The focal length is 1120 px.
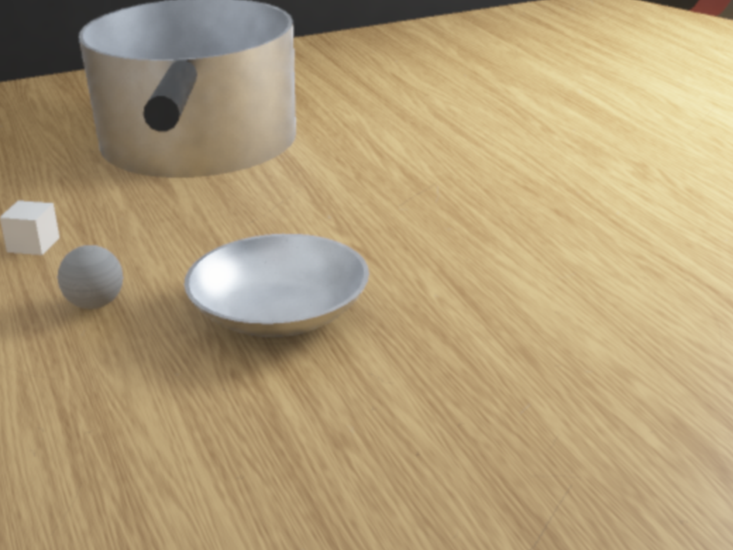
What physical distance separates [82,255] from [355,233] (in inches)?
7.71

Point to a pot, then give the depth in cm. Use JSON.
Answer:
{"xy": [224, 96], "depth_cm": 84.8}

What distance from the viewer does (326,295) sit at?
69.7 cm

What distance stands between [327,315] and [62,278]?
0.555 ft

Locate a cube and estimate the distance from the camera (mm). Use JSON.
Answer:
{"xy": [30, 227], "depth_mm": 755}

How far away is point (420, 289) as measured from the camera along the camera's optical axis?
710 millimetres

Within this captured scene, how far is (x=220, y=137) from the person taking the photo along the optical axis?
2.829 feet

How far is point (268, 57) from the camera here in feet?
2.823

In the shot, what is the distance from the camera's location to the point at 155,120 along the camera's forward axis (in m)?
0.672

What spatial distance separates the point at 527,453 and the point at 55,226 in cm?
39.0

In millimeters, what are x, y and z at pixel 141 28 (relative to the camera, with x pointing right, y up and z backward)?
(-194, 212, -965)

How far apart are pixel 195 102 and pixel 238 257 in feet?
0.594

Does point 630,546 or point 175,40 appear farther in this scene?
point 175,40

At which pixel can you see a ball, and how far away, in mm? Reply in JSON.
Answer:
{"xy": [89, 277], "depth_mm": 674}

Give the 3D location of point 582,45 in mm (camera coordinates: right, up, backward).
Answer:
(218, 231, -1135)

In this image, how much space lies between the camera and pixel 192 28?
3.222 ft

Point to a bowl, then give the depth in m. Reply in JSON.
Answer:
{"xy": [276, 284], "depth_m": 0.712}

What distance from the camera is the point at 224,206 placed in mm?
825

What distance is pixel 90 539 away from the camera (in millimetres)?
513
